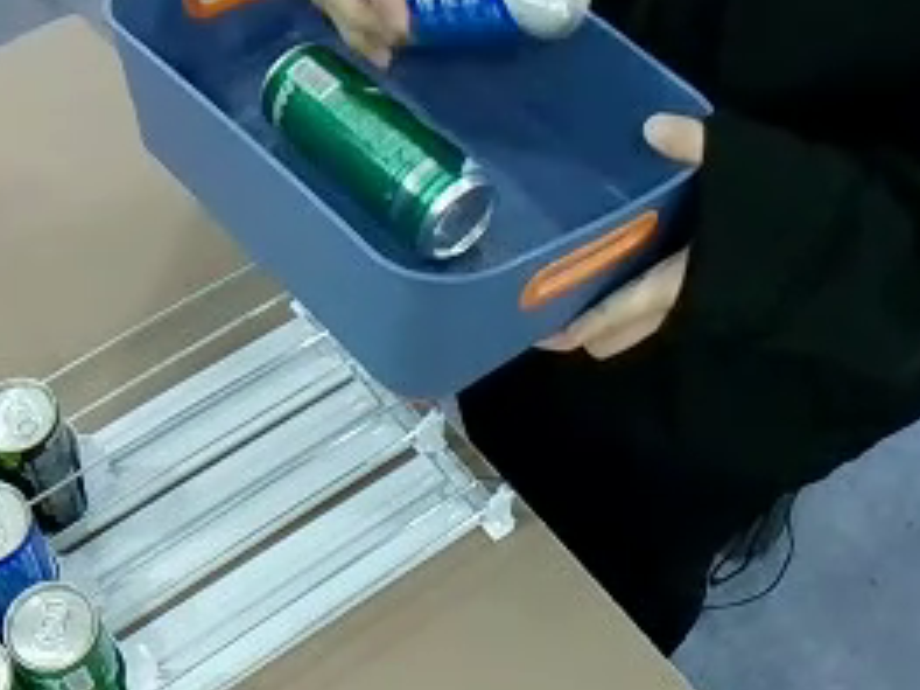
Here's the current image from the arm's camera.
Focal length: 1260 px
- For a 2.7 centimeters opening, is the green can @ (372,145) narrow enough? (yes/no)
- No
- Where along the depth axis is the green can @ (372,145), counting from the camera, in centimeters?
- Looks like 59.8 centimeters.
